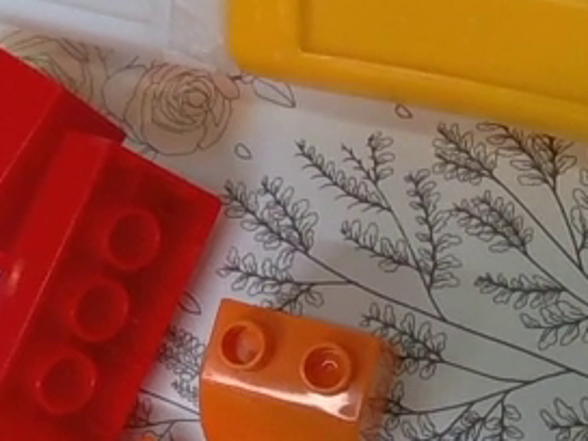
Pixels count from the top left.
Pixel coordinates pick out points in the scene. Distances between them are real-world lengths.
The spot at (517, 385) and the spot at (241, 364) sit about 5.8 cm from each other.
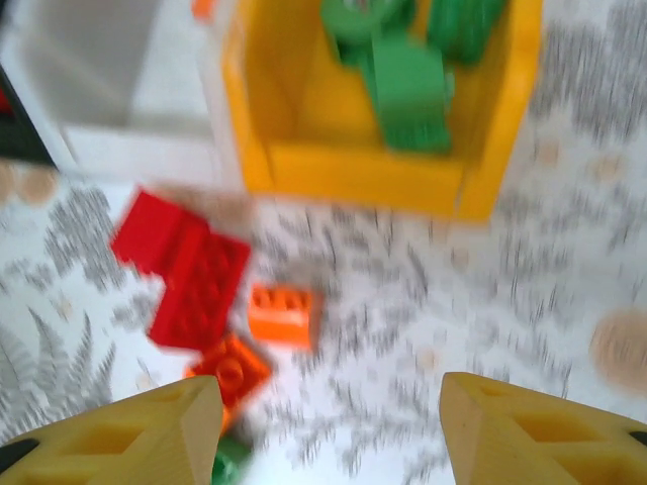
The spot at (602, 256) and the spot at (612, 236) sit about 1.1 cm from each other.
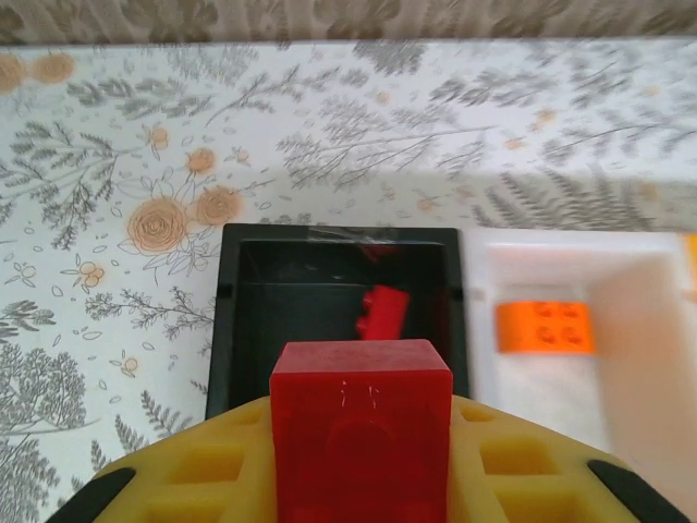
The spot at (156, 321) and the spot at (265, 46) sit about 23.2 cm from each other.
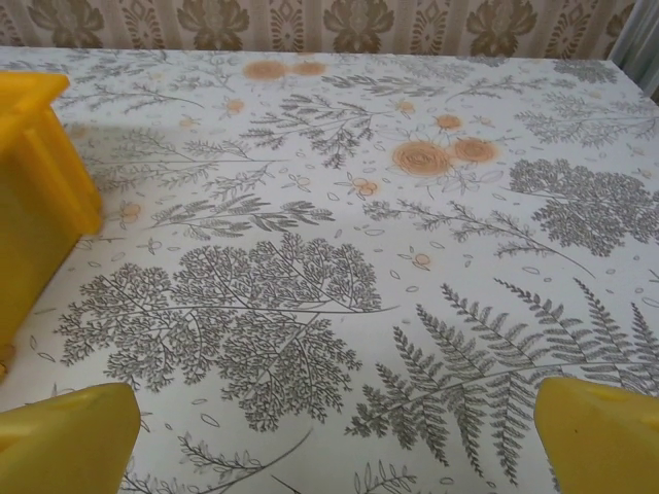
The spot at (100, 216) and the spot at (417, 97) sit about 25.8 cm from each other.
